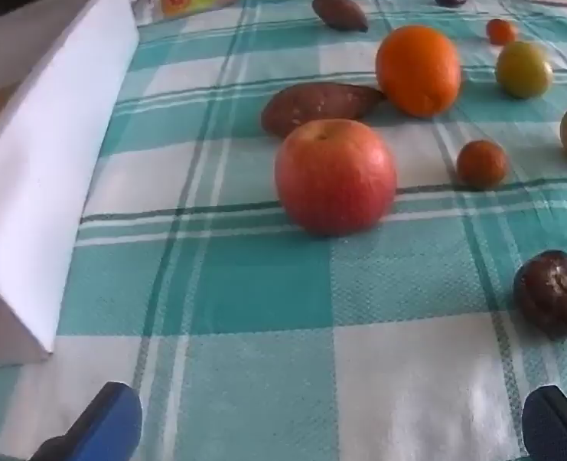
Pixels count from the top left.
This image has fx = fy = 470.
3D dist point [373, 382] to point [487, 257] (centimeters)	10
point [393, 312] range from camera (centimeters)	22
farther of point [487, 257] and point [560, 177]	point [560, 177]
